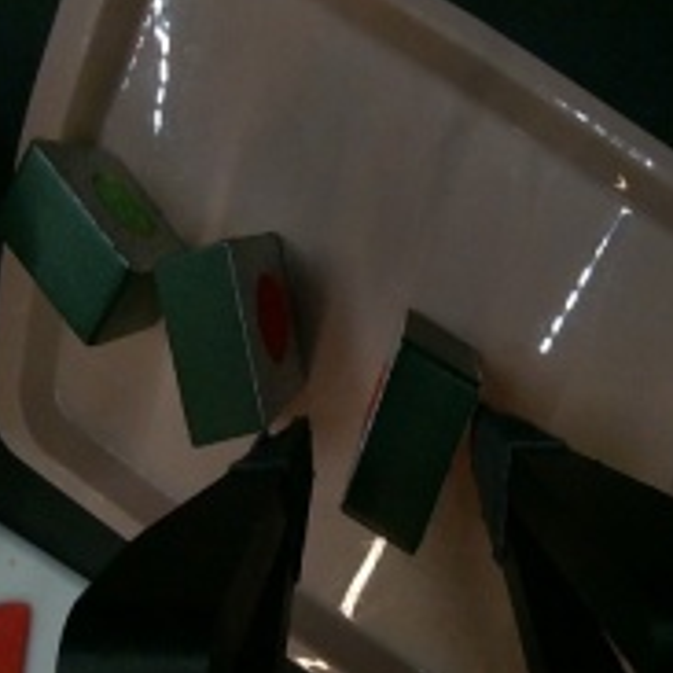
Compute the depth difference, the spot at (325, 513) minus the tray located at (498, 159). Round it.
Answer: 2 centimetres more distance.
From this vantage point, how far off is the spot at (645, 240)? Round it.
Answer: Roughly 14 centimetres.
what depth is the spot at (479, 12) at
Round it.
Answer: Somewhere near 14 centimetres.
